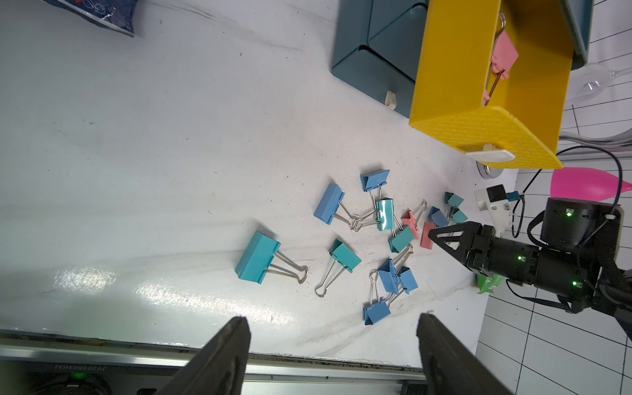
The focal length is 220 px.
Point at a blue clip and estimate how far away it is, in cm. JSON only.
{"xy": [374, 178], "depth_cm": 36.6}
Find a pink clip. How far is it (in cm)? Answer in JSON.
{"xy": [409, 221], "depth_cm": 42.4}
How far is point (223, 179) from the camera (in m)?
0.251
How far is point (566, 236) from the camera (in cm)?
26.5
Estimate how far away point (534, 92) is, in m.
0.269
